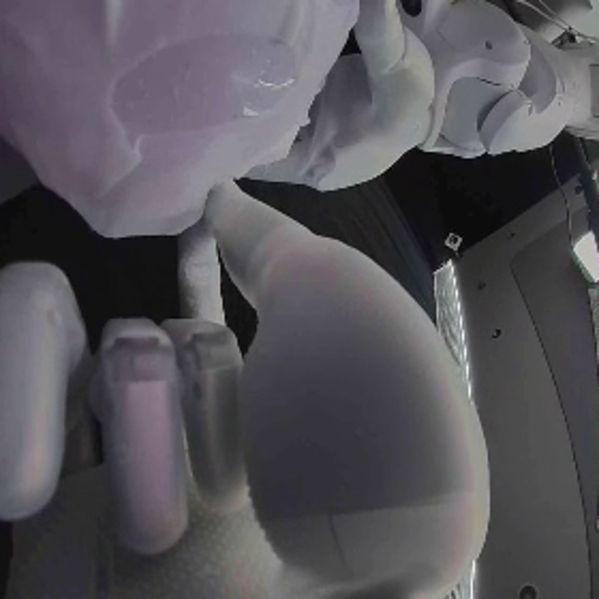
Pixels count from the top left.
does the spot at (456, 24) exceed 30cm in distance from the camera no
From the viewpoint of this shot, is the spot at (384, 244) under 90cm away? no
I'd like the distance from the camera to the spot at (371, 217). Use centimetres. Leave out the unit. 171.2
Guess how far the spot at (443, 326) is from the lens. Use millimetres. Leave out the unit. 2070
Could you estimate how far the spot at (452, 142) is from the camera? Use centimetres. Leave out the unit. 23.5
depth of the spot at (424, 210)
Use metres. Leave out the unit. 2.490
